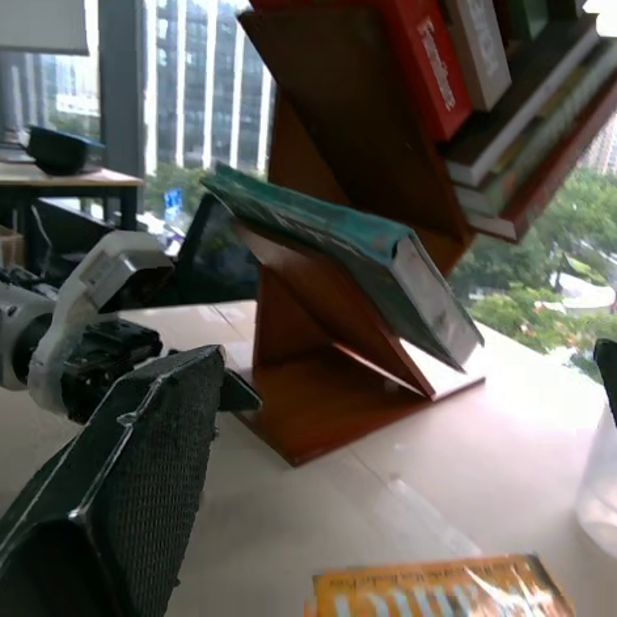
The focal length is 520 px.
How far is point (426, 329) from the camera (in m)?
0.379
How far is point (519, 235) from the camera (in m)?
0.387
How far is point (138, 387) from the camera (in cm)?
7.5
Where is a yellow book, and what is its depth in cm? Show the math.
Position in the image: (499, 584)
Edge pixels: (315, 586), (554, 586)
Size in pixels = 554 - 315 = 239 px
True size: about 15.8 cm
Depth = focal length * true size / size in pixels = 520 * 15.8 / 239 = 34.4 cm
